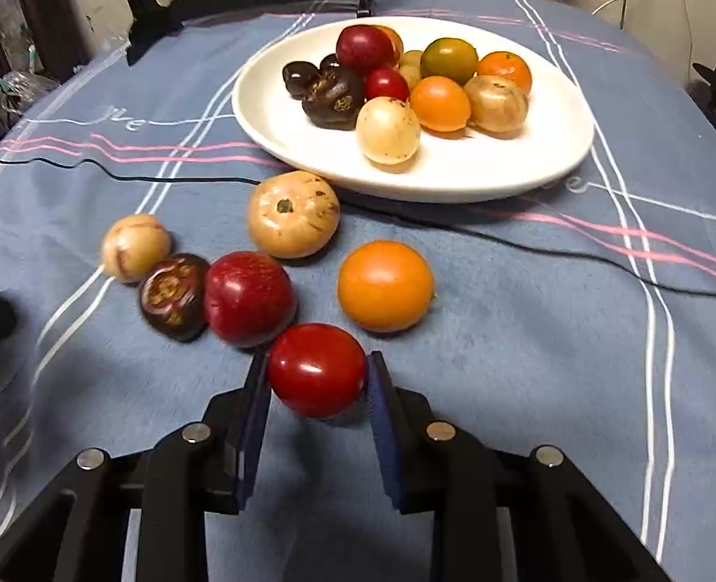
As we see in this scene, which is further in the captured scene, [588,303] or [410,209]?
[410,209]

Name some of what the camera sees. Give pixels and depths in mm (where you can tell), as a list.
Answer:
- orange (384, 285): 136 mm
- white plate (533, 167)
- thin black cable (530, 248)
- red tomato (316, 369): 106 mm

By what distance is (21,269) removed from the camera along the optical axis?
18.3cm

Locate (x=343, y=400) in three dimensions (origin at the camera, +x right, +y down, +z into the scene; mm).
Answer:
(-4, 33, 108)

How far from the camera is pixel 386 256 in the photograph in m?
0.140

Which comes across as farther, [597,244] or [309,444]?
[597,244]

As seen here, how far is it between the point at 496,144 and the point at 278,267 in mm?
166

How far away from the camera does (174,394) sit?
14.4 centimetres

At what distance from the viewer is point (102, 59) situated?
0.389 meters

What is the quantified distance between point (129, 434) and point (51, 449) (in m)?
0.053

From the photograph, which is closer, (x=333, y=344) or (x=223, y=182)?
(x=333, y=344)

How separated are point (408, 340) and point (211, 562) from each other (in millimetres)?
124

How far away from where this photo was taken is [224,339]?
0.453ft

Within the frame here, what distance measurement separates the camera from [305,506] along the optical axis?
118 mm

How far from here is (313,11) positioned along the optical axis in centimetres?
40.2

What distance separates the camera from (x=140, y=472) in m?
0.064

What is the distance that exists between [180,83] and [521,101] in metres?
0.312

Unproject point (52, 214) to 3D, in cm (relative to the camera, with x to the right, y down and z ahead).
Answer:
(-22.6, -5.5, 19.8)
